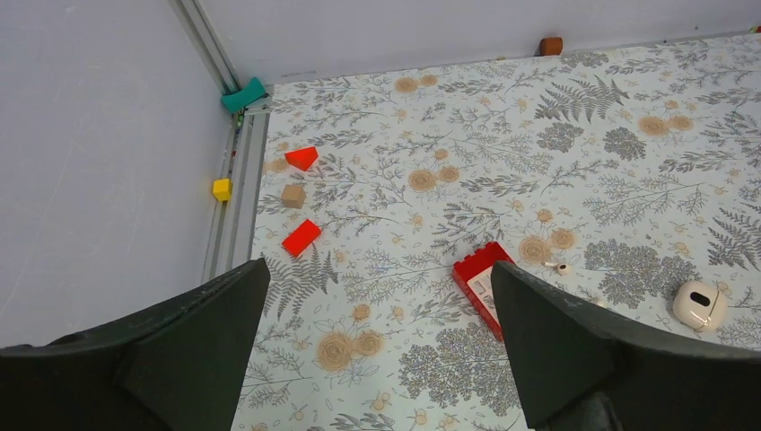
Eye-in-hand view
Give a pixel on a wooden cube, and its distance along the optical axis in metres. Write n/a for anything that's not in the picture.

(293, 195), 0.57 m

Is a white rounded charging case visible? Reply YES or NO.

YES

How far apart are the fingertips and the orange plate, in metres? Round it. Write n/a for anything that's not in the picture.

n/a

